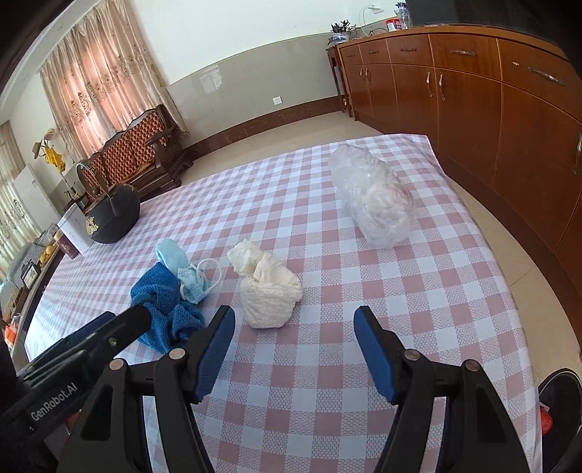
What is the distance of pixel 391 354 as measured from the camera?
0.241 ft

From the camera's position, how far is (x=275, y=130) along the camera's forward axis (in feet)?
7.13

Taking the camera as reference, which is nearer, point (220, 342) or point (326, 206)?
point (220, 342)

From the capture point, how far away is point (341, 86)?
1.79 meters

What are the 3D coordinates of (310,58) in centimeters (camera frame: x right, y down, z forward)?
(17.6, -198.9, 167.8)

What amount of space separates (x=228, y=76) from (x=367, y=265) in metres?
2.50

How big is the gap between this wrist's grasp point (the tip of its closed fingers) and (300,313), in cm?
2.1

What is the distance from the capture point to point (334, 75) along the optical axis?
1.78 meters

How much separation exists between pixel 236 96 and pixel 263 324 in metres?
2.50

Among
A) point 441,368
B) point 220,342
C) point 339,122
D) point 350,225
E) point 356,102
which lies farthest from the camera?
point 339,122

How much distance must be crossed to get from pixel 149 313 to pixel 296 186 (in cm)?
21.2

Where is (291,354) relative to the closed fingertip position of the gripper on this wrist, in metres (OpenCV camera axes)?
(-0.003, 0.029, 0.001)

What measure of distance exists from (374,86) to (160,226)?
1587mm

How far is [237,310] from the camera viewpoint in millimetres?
166

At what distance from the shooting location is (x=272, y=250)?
0.20 metres

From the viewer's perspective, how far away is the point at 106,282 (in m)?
0.27

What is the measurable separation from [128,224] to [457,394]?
508mm

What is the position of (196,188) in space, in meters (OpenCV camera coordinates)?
(-0.180, -0.116, 0.379)

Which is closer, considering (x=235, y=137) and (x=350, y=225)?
(x=350, y=225)

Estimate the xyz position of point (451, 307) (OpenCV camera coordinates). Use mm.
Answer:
(102, 37, 114)

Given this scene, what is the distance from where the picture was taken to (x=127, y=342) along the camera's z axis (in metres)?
0.10

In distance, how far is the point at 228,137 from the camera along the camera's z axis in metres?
2.21

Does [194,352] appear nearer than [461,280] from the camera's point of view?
Yes

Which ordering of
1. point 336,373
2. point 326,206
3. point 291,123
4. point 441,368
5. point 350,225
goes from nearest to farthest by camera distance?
point 441,368 < point 336,373 < point 350,225 < point 326,206 < point 291,123

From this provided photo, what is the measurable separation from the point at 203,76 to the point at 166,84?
452mm

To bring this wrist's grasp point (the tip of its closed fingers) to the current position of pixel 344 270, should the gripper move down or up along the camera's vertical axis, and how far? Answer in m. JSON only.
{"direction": "up", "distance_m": 0.021}

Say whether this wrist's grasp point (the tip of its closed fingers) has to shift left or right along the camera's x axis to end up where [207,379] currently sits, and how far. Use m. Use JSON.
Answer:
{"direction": "left", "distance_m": 0.034}
